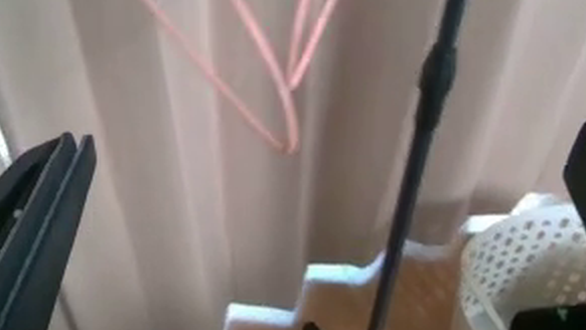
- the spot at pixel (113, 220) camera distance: 100.4 cm.
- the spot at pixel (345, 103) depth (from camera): 111.0 cm.
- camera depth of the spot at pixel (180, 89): 87.8 cm.
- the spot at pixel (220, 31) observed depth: 88.0 cm.
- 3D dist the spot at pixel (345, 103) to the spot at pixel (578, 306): 66.3 cm.
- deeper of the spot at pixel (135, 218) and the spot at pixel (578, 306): The spot at pixel (578, 306).
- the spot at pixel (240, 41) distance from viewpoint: 89.5 cm.
